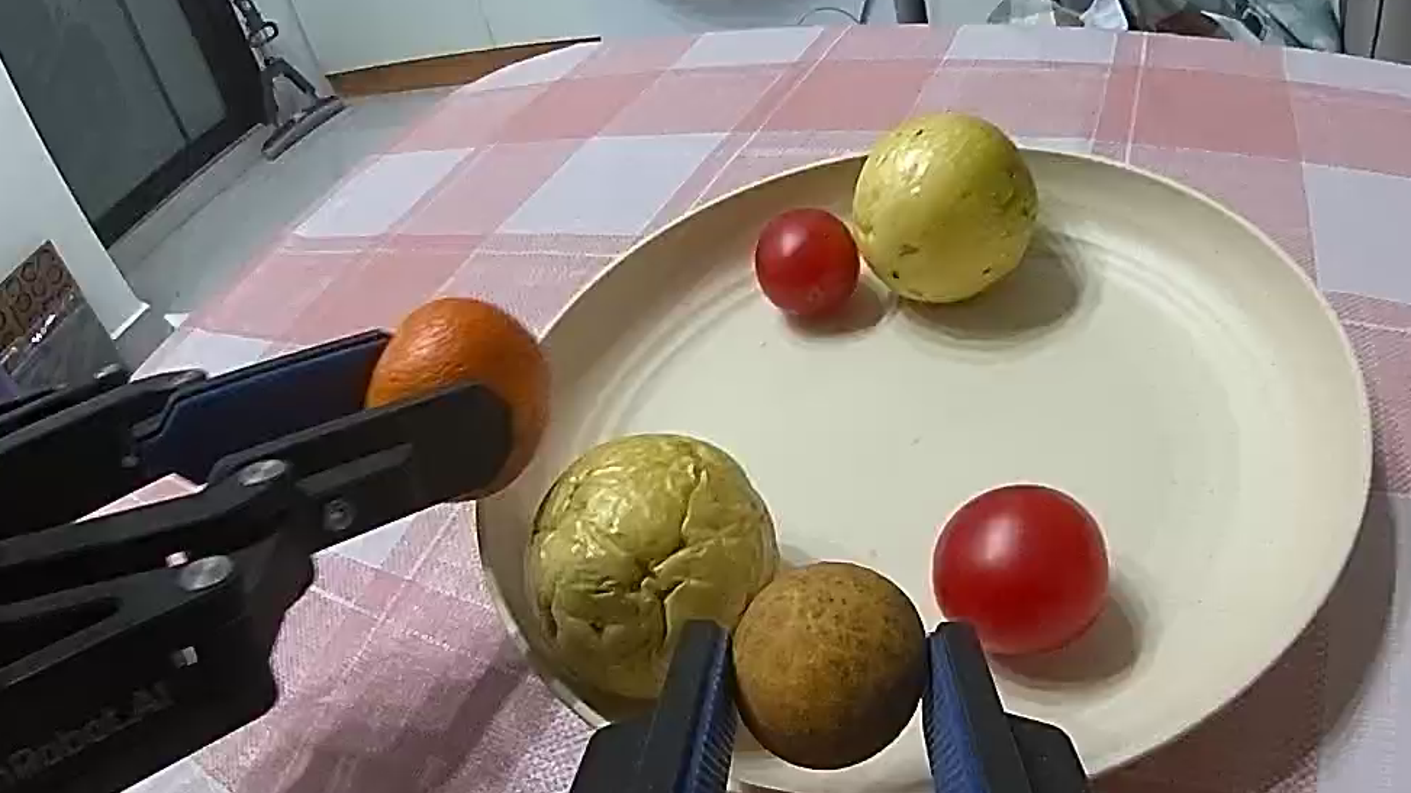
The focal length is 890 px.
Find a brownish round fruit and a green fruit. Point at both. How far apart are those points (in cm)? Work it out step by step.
Brownish round fruit: at (827, 647), depth ≈ 10.4 cm
Green fruit: at (947, 202), depth ≈ 20.6 cm
Offset in the image plane ≈ 8.6 cm
Depth offset = 20.6 − 10.4 = 10.2 cm
Straight-line distance = √(offset in the image plane² + depth offset²) = √(8.6² + 10.2²) = 13.3 cm
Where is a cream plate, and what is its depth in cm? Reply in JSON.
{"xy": [1157, 366], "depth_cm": 20.4}
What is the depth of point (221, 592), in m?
0.083
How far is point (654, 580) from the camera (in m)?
0.137
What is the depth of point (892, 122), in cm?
32.7
